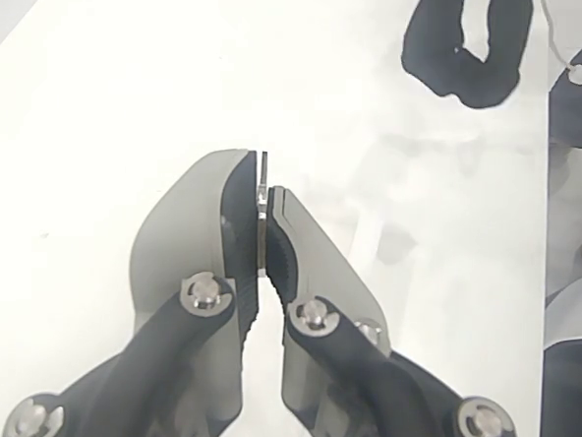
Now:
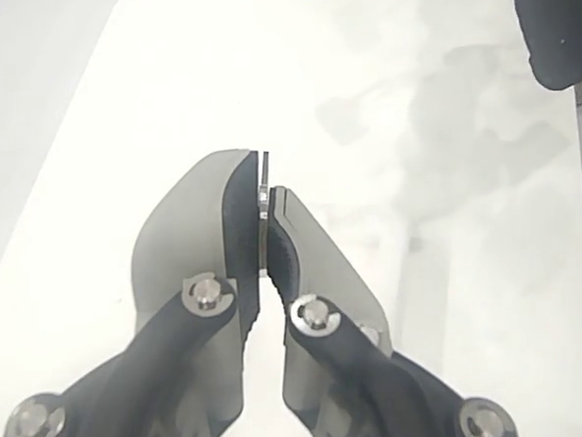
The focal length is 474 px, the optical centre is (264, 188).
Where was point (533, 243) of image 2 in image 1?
[495, 253]
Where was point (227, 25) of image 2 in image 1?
out of view
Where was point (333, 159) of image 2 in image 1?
[311, 135]
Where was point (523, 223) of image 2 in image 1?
[488, 233]
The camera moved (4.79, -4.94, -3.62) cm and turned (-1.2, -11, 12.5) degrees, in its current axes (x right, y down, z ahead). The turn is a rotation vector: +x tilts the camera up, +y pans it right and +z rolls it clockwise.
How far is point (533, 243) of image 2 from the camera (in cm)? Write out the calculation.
Same point in image 1: (495, 253)
Lens distortion: small
With the camera's turn undone = (495, 253) rotated by (1.2, 11, -12.5) degrees = (629, 182)
Disparity in x = 629 − 533 = 96 px
Pixels from centre = 629 − 264 = 365 px
Depth = (focal length × move right − pixels from centre × move ahead) ÷ disparity = (474 × 4.79 − 365 × (-3.62)) ÷ 96 = (2270.46 − (-1321.3)) ÷ 96 = 3591.76 ÷ 96 = 37.4 cm
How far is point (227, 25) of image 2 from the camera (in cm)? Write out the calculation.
Same point in image 1: out of view, so can't triangulate
Depth ≈ 62.0 cm
